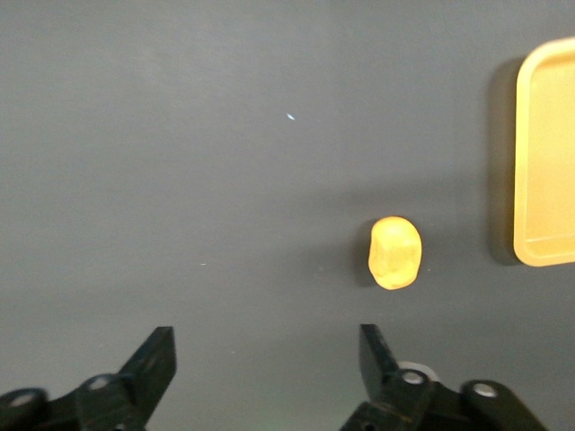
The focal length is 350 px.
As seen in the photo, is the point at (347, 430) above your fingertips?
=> No.
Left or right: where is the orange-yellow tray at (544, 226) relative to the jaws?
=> Right.
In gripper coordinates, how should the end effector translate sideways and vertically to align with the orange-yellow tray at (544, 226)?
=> Right: 13.2 inches, up: 1.1 inches.
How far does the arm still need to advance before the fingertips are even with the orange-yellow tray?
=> 11.1 inches.
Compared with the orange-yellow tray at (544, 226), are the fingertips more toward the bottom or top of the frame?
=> Bottom.
